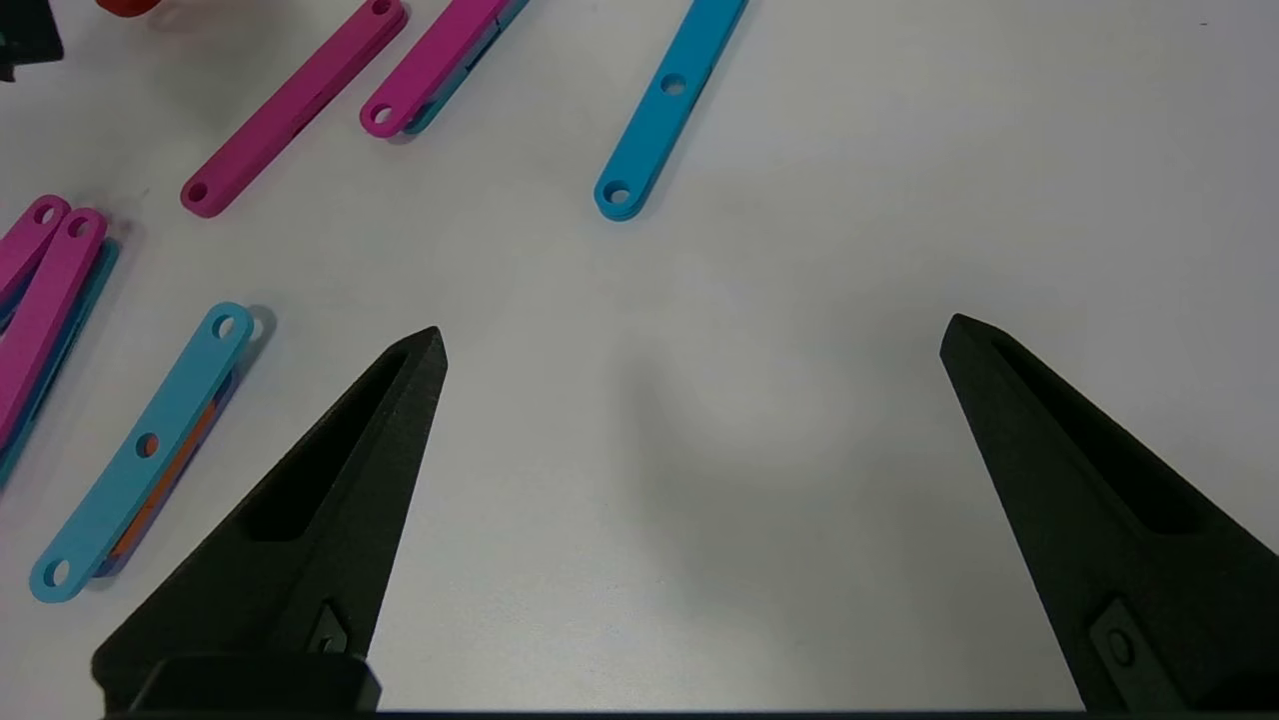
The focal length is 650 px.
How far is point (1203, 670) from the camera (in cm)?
6.4
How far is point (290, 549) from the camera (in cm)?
7.5
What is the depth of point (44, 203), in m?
0.274
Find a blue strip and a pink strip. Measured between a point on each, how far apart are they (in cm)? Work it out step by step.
Blue strip: pixel (667, 101), depth ≈ 24.7 cm
Pink strip: pixel (220, 181), depth ≈ 26.8 cm
Offset in the image plane ≈ 18.7 cm
Depth offset = 26.8 - 24.7 = 2.1 cm
Straight-line distance = sqrt(offset in the image plane^2 + depth offset^2) = sqrt(18.7^2 + 2.1^2) = 18.8 cm
